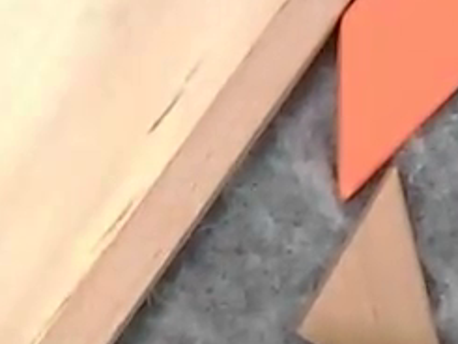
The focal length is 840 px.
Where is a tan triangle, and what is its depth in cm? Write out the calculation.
Position in the image: (384, 309)
Opposite edges: (299, 323), (426, 292)
Size in pixels = √((426 − 299)² + (323 − 292)²) = 131 px
True size ≈ 2.4 cm
Depth = focal length × true size ÷ size in pixels = 840 × 2.4 ÷ 131 = 15.4 cm
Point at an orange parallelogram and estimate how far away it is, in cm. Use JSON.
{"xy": [430, 14], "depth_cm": 15.6}
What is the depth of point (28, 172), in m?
0.154
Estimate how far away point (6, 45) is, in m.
0.155
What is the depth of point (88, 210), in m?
0.154
